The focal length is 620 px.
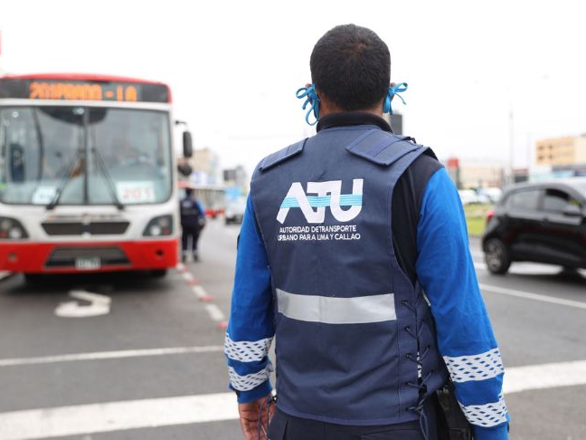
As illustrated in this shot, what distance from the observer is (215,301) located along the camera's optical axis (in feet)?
30.3

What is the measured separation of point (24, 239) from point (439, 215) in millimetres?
8733

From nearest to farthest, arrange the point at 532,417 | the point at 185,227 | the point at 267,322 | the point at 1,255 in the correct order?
the point at 267,322, the point at 532,417, the point at 1,255, the point at 185,227

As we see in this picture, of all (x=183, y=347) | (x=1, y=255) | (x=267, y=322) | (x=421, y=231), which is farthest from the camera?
(x=1, y=255)

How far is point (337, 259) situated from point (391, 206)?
8.1 inches

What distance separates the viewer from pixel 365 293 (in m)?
1.68

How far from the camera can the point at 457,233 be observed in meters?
1.64

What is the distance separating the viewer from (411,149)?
1702 millimetres

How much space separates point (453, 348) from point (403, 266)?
256 millimetres

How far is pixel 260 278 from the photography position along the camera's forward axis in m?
1.95

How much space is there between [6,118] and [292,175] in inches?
358

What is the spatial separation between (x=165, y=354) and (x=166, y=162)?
4634 millimetres

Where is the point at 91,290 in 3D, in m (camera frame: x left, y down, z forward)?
(3.39, 1.18, 10.55)

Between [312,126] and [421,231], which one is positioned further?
[312,126]

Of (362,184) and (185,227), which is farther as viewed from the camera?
(185,227)

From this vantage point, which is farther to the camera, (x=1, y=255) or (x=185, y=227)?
(x=185, y=227)

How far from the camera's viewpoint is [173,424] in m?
4.27

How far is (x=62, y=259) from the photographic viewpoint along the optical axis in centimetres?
935

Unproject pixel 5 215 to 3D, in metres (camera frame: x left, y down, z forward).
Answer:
(4.22, -0.07, 9.24)

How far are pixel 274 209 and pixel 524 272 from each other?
36.7 feet

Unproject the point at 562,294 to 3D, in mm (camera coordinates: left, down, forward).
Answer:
(-4038, 1116, 9192)

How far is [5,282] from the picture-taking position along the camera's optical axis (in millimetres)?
11802

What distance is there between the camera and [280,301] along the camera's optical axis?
1872 mm
